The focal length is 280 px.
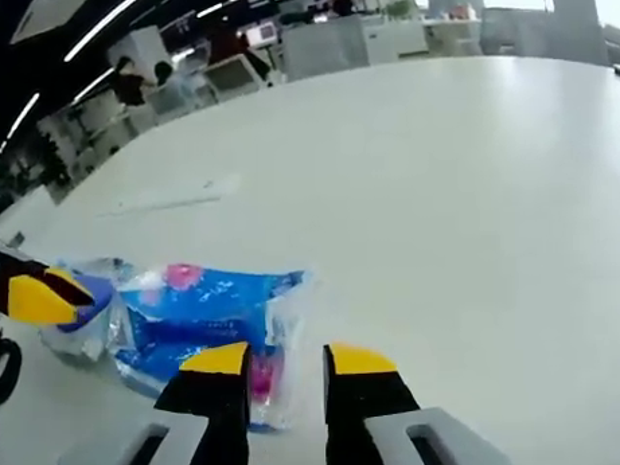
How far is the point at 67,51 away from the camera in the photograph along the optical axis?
9.157ft

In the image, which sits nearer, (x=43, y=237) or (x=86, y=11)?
(x=43, y=237)

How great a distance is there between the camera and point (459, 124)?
12.11 inches

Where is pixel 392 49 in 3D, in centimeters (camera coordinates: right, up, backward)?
(100.1, 207.1, -267.9)

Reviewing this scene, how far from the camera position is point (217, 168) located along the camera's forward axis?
1.297 ft

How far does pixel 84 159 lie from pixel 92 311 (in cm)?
513.1

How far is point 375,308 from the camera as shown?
0.536 feet

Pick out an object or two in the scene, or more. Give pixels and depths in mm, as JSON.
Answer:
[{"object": "strip", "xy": [171, 195], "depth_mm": 369}]

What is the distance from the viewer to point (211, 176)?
37.8 cm

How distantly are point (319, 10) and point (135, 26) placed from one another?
3.674 meters

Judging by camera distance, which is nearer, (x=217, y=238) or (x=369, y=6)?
(x=217, y=238)

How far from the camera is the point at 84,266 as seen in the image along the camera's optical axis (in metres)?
0.265

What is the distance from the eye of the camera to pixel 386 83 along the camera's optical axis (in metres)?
0.512

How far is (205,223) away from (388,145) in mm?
221

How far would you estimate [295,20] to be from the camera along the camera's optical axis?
4.341 m

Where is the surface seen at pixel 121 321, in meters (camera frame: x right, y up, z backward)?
(-0.134, -0.068, -0.166)

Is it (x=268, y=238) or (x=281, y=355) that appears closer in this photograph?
(x=281, y=355)

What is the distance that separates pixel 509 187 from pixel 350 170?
16.1 centimetres
